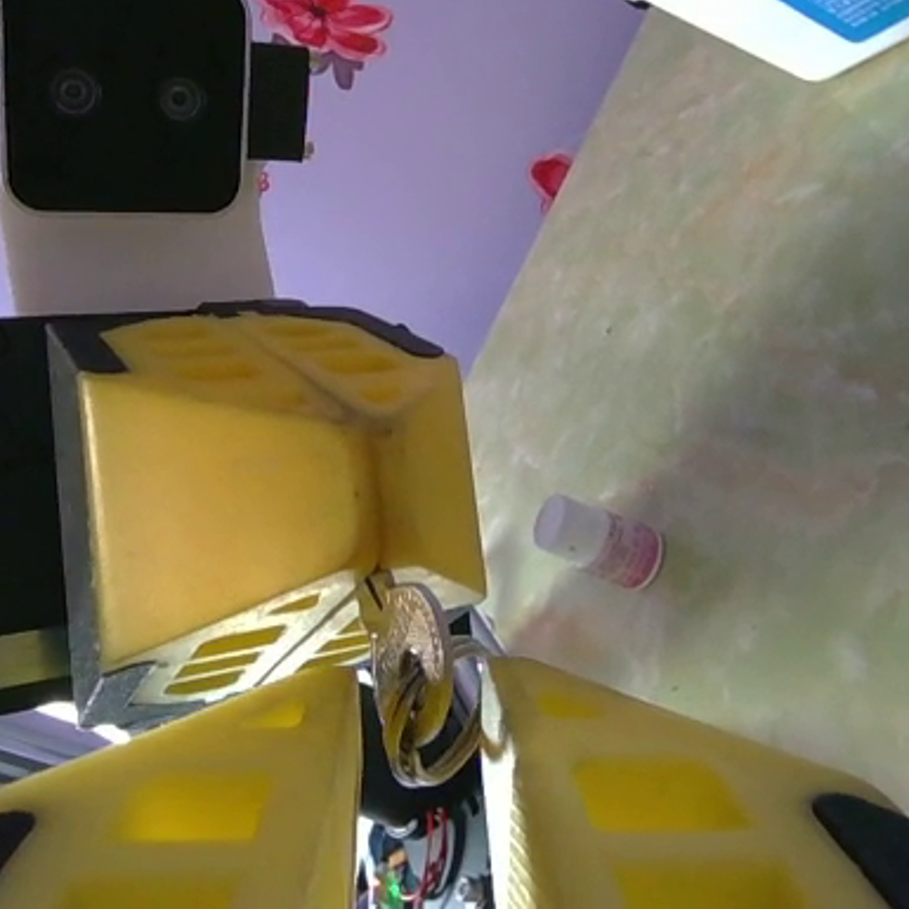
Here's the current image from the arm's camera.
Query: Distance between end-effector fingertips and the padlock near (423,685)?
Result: I'd put it at 0.3 in.
